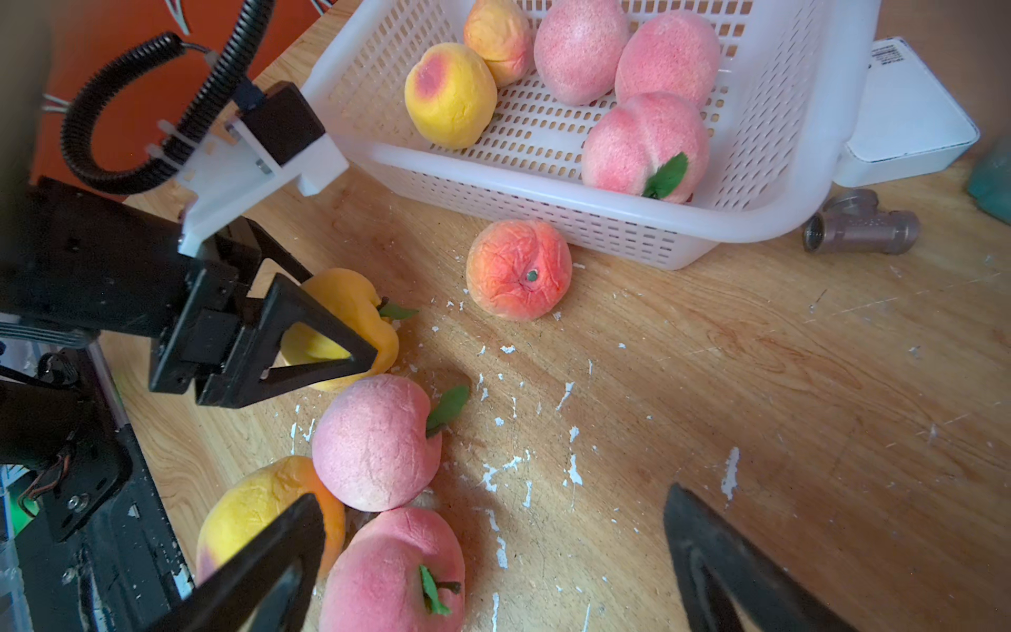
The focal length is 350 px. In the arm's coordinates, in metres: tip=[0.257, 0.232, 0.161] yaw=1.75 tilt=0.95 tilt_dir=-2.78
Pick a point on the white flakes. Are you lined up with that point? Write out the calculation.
White flakes: pixel (572, 471)
Spot straight below the gripper: (552, 504)
Offset right in the image ≈ 0.015 m
Offset up in the image ≈ 0.019 m
Image right, in the arm's axes = (cos(yaw), sin(yaw)) = (cos(1.75), sin(1.75)) = (-0.178, 0.984)
Image up, in the arm's axes = (-sin(yaw), cos(yaw)) = (-0.984, -0.178)
Move = offset right × image right + offset up × image up = 0.015 × (-0.178, 0.984) + 0.019 × (-0.984, -0.178) = (-0.021, 0.011) m
Goal = tip + move = (0.257, 0.232) + (-0.021, 0.011) = (0.236, 0.243) m
Distance to move = √((-0.021)² + 0.011²) = 0.024 m
Lined up (within 0.02 m)? 0.024 ≥ 0.02, so no
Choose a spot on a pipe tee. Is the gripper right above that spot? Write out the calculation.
Pipe tee: pixel (862, 225)
Spot straight below the gripper: (552, 504)
Offset right in the image ≈ 0.204 m
Offset up in the image ≈ 0.147 m
Image right, in the arm's axes = (cos(yaw), sin(yaw)) = (cos(1.75), sin(1.75)) = (-0.178, 0.984)
Image up, in the arm's axes = (-sin(yaw), cos(yaw)) = (-0.984, -0.178)
Move = offset right × image right + offset up × image up = 0.204 × (-0.178, 0.984) + 0.147 × (-0.984, -0.178) = (-0.181, 0.175) m
Goal = tip + move = (0.257, 0.232) + (-0.181, 0.175) = (0.076, 0.407) m
Distance to move = √((-0.181)² + 0.175²) = 0.252 m
Lined up (within 0.02 m)? 0.252 ≥ 0.02, so no
